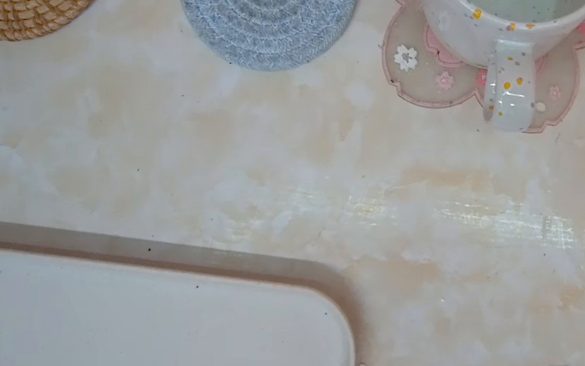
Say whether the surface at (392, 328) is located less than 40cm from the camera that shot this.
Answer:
yes
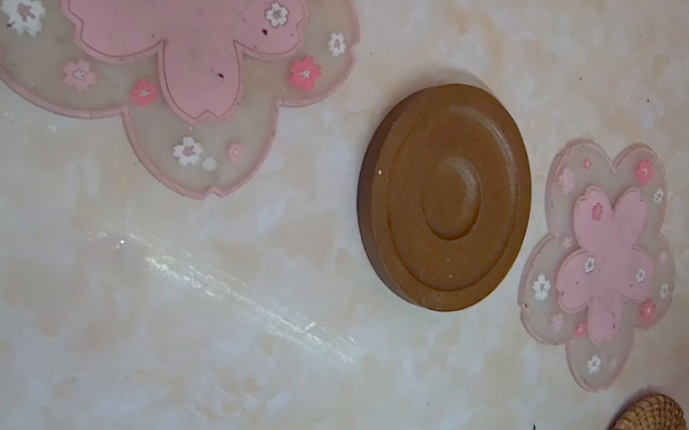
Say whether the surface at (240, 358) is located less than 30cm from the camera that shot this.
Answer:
yes
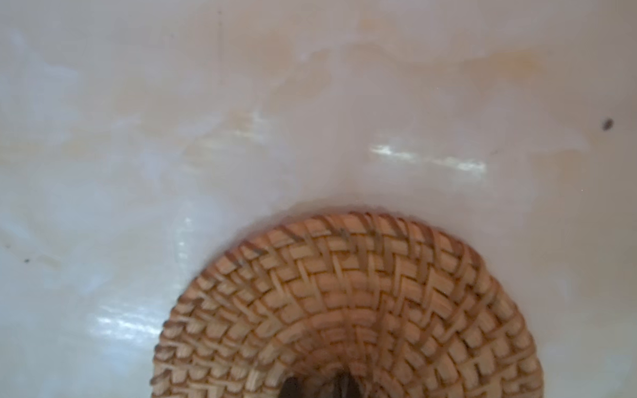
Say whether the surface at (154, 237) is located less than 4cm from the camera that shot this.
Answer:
no
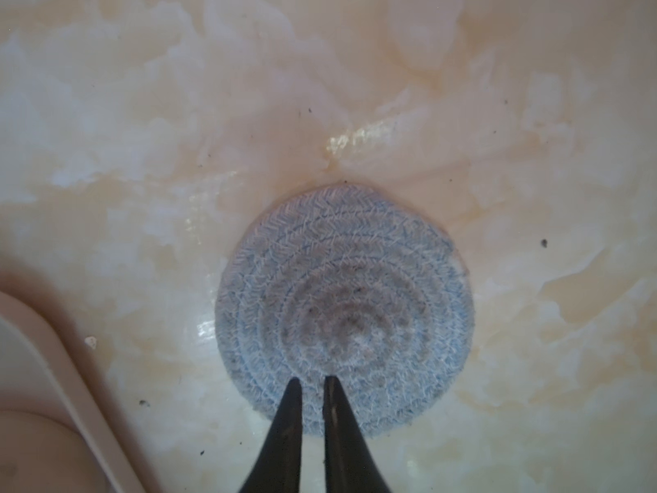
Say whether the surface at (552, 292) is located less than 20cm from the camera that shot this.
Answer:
yes
